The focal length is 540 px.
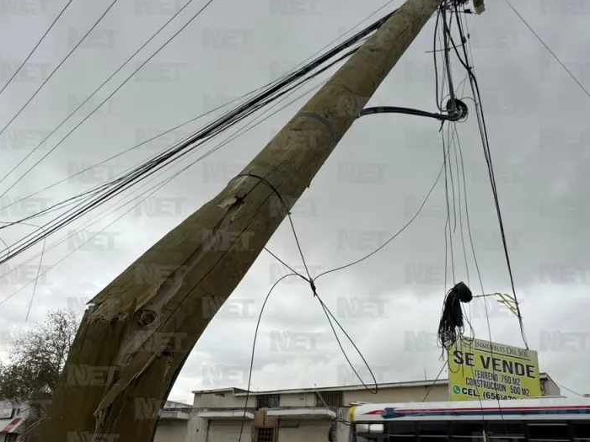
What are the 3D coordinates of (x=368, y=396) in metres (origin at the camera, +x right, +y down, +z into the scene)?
(3.02, 7.26, 21.75)

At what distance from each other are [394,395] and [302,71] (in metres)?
17.6

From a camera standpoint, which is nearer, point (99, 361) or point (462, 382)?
point (99, 361)

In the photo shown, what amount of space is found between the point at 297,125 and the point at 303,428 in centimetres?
2146

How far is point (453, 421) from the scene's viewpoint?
10.4 metres

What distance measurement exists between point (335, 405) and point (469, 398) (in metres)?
8.46

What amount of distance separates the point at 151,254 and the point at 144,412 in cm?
42

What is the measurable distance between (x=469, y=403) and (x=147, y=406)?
10325mm

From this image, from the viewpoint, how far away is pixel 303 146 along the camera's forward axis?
197 cm

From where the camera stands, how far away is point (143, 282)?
4.49ft

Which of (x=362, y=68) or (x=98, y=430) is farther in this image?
(x=362, y=68)

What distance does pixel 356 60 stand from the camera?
8.54 feet

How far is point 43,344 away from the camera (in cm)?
3214

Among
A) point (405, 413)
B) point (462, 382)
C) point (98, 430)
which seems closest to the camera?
point (98, 430)

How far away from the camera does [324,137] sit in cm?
209

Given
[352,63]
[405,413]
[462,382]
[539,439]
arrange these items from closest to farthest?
[352,63], [539,439], [405,413], [462,382]

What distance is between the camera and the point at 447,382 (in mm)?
19421

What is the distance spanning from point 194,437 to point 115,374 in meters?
26.4

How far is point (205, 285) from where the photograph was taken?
1476mm

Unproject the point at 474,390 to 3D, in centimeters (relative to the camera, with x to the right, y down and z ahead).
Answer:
(500, 476, 1492)

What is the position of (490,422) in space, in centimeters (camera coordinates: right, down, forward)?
(363, 377, 990)

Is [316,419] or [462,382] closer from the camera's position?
[462,382]

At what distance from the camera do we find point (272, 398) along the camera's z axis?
23389 mm
